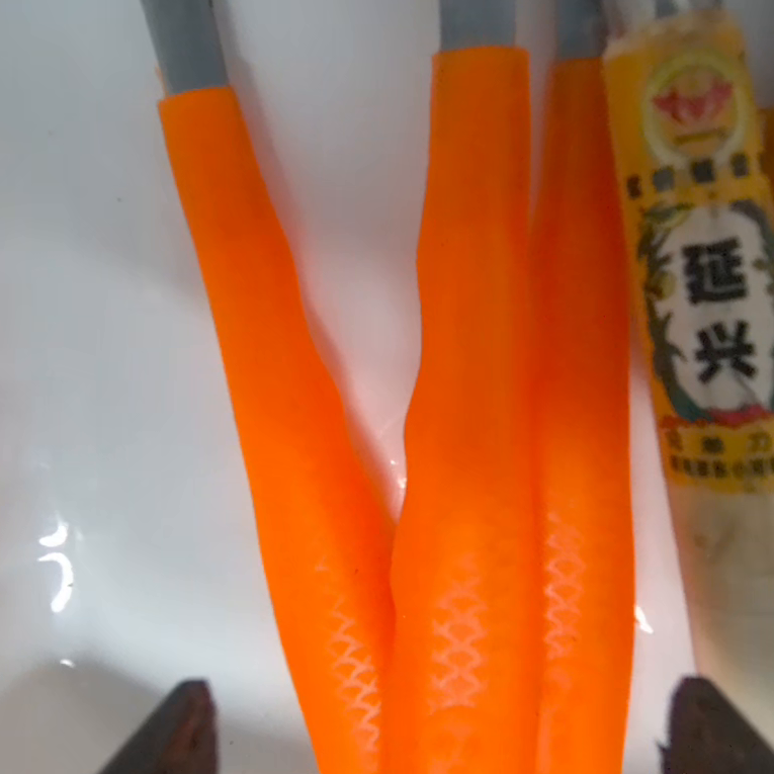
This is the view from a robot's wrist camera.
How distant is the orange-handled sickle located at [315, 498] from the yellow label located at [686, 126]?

roughly 91 millimeters

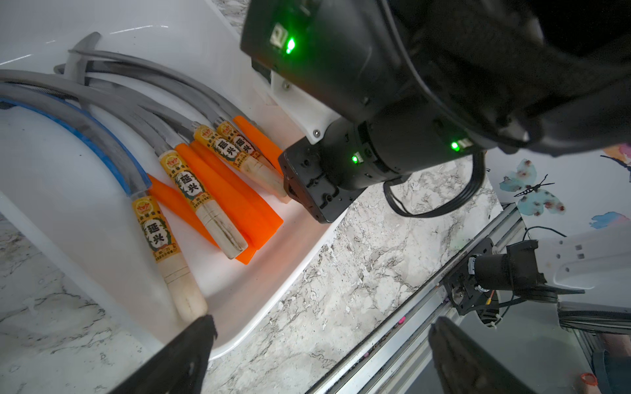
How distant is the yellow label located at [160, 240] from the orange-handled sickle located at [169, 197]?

roughly 47 millimeters

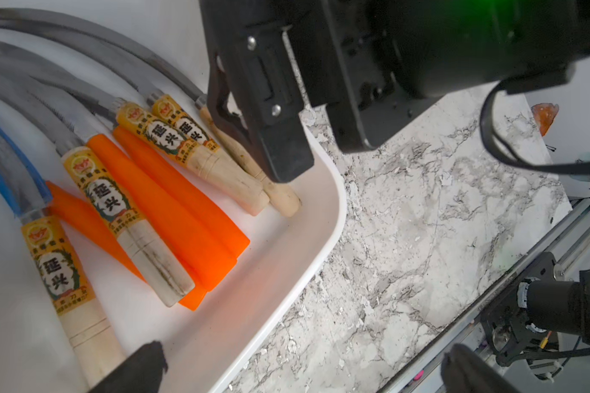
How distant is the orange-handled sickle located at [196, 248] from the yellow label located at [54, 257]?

roughly 92 millimeters

